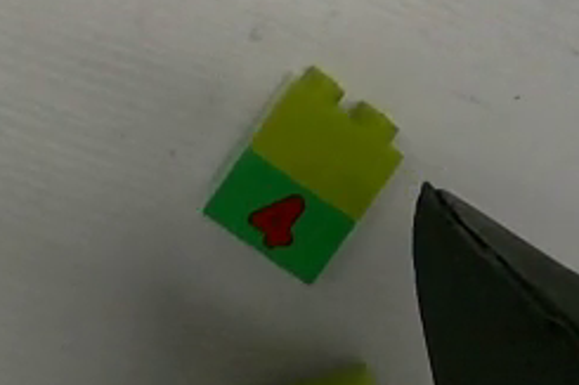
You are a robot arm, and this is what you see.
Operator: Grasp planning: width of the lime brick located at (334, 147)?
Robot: 3.1 centimetres
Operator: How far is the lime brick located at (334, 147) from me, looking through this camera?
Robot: 21.7 centimetres
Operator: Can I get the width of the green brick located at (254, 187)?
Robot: 1.7 centimetres
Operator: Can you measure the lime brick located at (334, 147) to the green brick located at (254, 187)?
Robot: 2.1 centimetres
